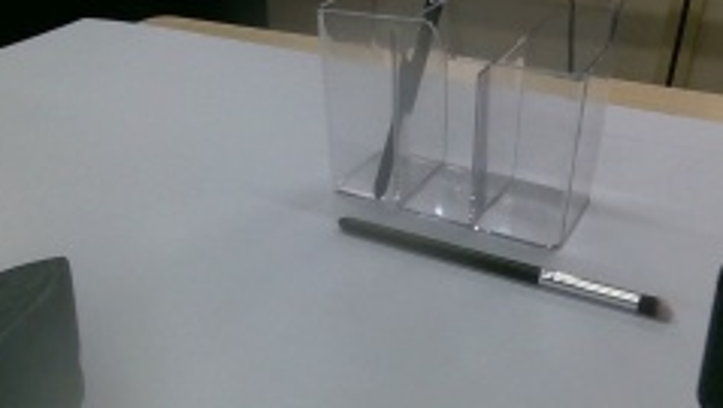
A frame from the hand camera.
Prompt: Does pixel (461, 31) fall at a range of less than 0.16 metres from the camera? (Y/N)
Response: N.

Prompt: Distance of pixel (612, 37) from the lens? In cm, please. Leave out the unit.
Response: 28.6

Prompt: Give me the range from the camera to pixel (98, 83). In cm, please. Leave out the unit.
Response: 53.6

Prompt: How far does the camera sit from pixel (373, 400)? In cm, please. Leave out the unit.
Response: 23.4

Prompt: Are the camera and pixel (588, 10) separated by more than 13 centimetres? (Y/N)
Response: Y.

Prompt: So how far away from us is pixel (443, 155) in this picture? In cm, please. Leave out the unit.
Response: 31.5

